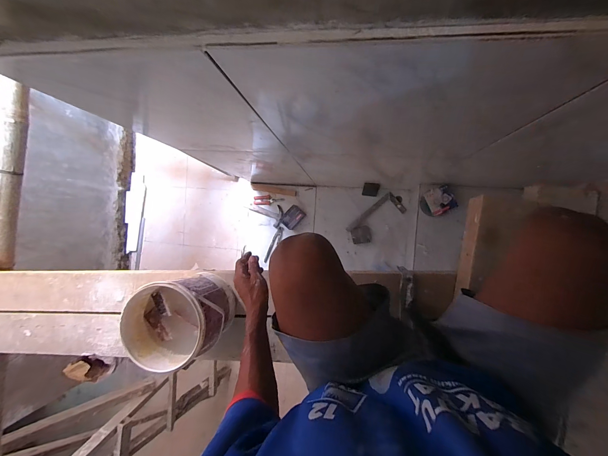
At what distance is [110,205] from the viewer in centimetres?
240.3

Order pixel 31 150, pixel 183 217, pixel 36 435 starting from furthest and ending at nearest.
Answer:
pixel 183 217
pixel 31 150
pixel 36 435

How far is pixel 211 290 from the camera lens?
2.113 ft

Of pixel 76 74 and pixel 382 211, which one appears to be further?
pixel 382 211

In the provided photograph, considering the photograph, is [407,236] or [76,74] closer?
[76,74]

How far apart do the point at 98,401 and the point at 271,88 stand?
1.948m

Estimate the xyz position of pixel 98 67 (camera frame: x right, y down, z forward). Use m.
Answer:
(-0.416, -0.325, 0.545)

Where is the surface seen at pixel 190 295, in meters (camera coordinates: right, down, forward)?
(-0.235, 0.140, 0.555)

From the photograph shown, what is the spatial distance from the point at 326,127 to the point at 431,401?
134.6 centimetres

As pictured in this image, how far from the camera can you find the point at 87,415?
148.3 cm

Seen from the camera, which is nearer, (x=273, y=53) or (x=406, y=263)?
(x=273, y=53)

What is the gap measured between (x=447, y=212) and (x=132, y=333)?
1169mm

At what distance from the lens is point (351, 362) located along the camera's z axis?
0.395m

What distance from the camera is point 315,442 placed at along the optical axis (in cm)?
24.7

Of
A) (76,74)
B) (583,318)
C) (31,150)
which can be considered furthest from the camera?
(31,150)

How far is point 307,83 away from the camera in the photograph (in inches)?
51.82

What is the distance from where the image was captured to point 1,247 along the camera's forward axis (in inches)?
36.90

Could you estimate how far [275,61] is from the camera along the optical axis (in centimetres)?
125.1

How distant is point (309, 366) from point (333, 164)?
1209mm

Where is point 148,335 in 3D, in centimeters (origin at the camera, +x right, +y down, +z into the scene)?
(-36.3, 25.3, 62.8)

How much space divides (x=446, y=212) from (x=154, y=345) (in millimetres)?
1139

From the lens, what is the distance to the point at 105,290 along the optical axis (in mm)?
791

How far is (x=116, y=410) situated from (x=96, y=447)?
0.871 feet
